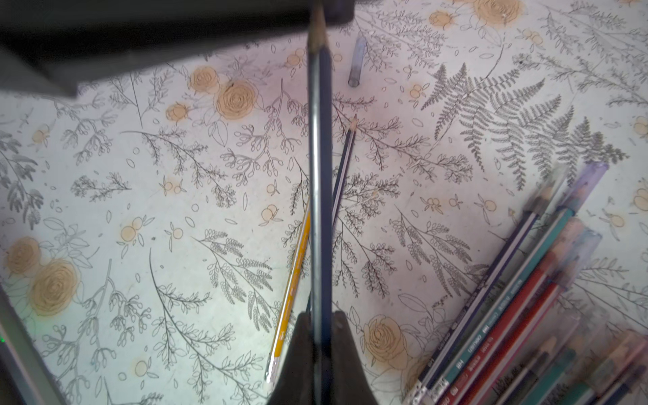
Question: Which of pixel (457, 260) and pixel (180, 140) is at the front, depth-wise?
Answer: pixel (457, 260)

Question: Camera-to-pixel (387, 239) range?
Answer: 17.2 centimetres

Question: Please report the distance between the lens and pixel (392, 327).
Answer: 15.8 centimetres

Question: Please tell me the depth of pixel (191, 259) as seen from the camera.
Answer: 17.7 centimetres

